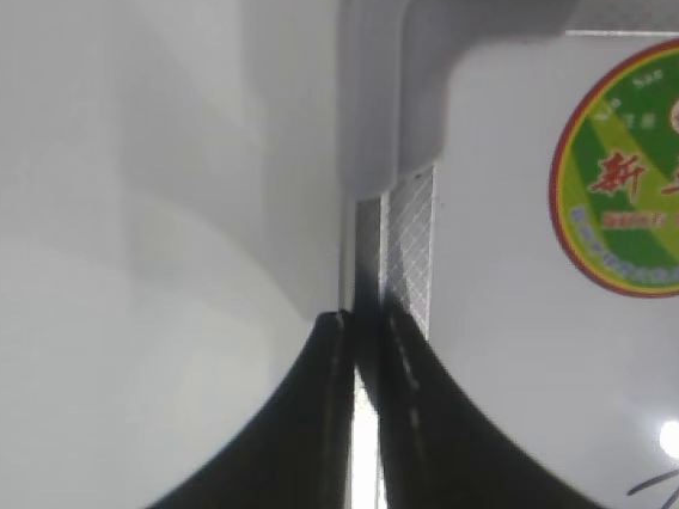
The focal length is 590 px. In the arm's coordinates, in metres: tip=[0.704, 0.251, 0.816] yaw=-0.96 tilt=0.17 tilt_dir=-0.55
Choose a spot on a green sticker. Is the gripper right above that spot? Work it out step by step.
Green sticker: at (655, 169)
Spot straight below the gripper: (361, 352)
Gap right in the picture ~ 0.061 m
Gap up in the picture ~ 0.039 m
Picture right, in the arm's axes = (cos(yaw), sin(yaw)) = (cos(-0.96), sin(-0.96)) = (0.574, -0.819)
Picture up, in the arm's axes = (-sin(yaw), cos(yaw)) = (0.819, 0.574)
Move = gap right * picture right + gap up * picture up = 0.061 * (0.574, -0.819) + 0.039 * (0.819, 0.574) = (0.067, -0.028) m
Goal = tip + move = (0.704, 0.251) + (0.067, -0.028) = (0.771, 0.223) m
Distance to move = sqrt(0.067**2 + (-0.028)**2) = 0.073 m
Lined up (within 0.02 m)? 0.073 >= 0.02, so no
